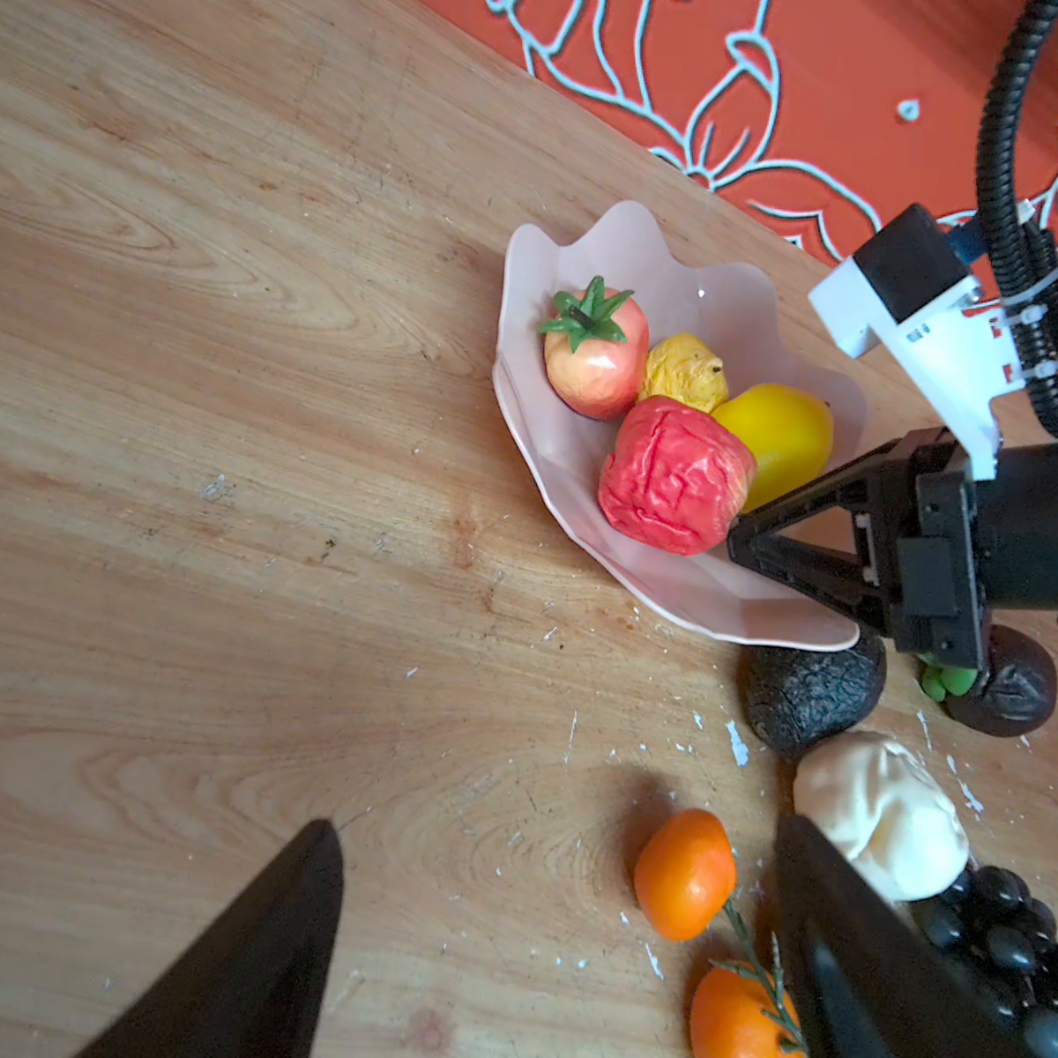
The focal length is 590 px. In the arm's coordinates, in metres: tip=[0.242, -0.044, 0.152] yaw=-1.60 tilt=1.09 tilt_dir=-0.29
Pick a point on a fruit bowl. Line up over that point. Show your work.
Fruit bowl: pixel (714, 302)
Spot straight below the gripper: (368, 879)
Offset right in the picture ≈ 0.159 m
Offset up in the picture ≈ 0.301 m
Picture right, in the arm's axes = (cos(yaw), sin(yaw)) = (cos(-1.60), sin(-1.60)) = (-0.029, -1.000)
Picture up, in the arm's axes = (-sin(yaw), cos(yaw)) = (1.000, -0.029)
Move = offset right × picture right + offset up × picture up = 0.159 × (-0.029, -1.000) + 0.301 × (1.000, -0.029) = (0.296, -0.168) m
New position = tip + move = (0.242, -0.044) + (0.296, -0.168) = (0.538, -0.212) m
Distance to move = √(0.296² + (-0.168)²) = 0.340 m
Lined up before the move (within 0.02 m)? 0.340 ≥ 0.02, so no
